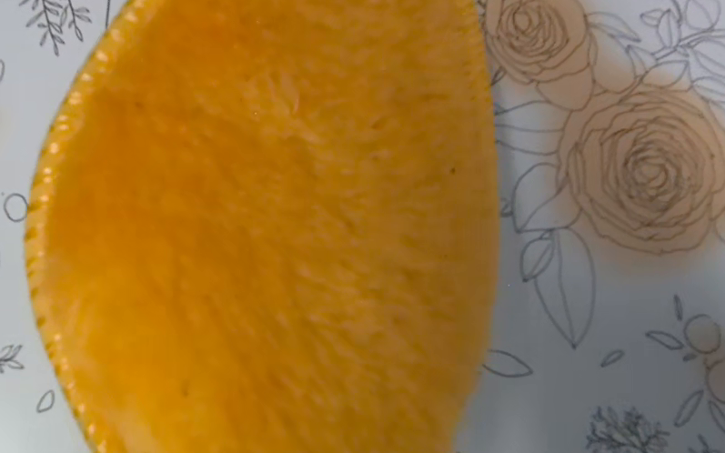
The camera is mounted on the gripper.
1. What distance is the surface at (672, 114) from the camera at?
16.7 cm
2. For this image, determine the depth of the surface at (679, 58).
17.1 cm
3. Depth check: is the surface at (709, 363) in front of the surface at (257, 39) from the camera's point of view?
No
